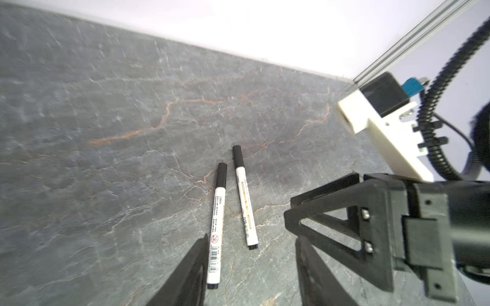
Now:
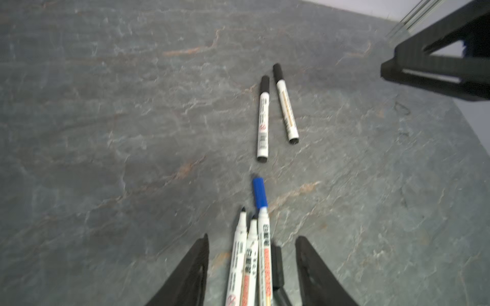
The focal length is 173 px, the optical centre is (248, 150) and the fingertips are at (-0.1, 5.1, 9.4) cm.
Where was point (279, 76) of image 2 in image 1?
[238, 161]
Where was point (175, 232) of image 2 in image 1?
out of view
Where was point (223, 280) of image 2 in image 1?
out of view
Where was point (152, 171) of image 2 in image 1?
out of view
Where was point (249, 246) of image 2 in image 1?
out of view
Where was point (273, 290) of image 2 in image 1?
out of view
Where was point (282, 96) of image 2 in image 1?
[241, 186]
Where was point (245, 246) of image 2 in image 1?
out of view
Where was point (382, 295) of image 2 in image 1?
out of view
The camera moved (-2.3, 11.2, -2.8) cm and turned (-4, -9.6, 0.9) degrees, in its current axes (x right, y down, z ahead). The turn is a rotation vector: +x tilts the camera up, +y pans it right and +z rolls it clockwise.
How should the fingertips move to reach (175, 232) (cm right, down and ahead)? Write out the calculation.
Match in image 1: out of view, so can't triangulate
Estimated depth ≈ 17.9 cm
Right of the camera ≈ -7.5 cm
Down from the camera ≈ 8.0 cm
Offset = (right, down, depth) - fingertips = (-7.5, 8.0, 17.9) - (-0.1, 5.1, 9.4) = (-7.4, 2.9, 8.5) cm
Would closing now pinch that exact spot? no
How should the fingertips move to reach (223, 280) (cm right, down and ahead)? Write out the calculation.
Match in image 1: out of view, so can't triangulate
Estimated depth ≈ 17.5 cm
Right of the camera ≈ -2.6 cm
Down from the camera ≈ 12.4 cm
Offset = (right, down, depth) - fingertips = (-2.6, 12.4, 17.5) - (-0.1, 5.1, 9.4) = (-2.5, 7.3, 8.1) cm
Would closing now pinch that exact spot? no
